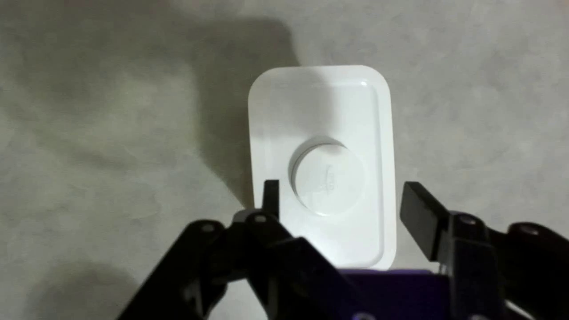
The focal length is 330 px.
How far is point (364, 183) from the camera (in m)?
0.237
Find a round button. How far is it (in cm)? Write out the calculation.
Position in the image: (329, 174)
Endpoints: (291, 180), (364, 180)
Size in the image = 364 − 291 = 73 px
True size ≈ 5.3 cm
Depth = focal length × true size ÷ size in the image = 330 × 5.3 ÷ 73 = 24.0 cm
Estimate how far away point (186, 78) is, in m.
0.367
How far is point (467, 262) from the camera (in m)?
0.091
